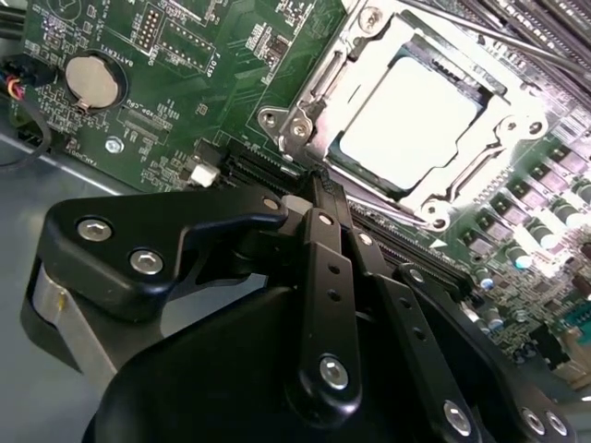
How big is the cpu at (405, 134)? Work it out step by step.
Physical size ≈ 4.4 cm
Edges: (376, 174), (445, 80)
Size in pixels = √((445 − 376)² + (174 − 80)²) = 117 px
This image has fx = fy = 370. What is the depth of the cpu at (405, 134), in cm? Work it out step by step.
Depth = focal length × physical size / size in pixels = 370 × 4.4 / 117 = 13.9 cm
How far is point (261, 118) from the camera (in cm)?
15.3
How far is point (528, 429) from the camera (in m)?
0.076
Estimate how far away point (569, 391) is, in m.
0.198
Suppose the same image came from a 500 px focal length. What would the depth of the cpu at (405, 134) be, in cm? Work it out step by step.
Depth = focal length × physical size / size in pixels = 500 × 4.4 / 117 = 18.8 cm
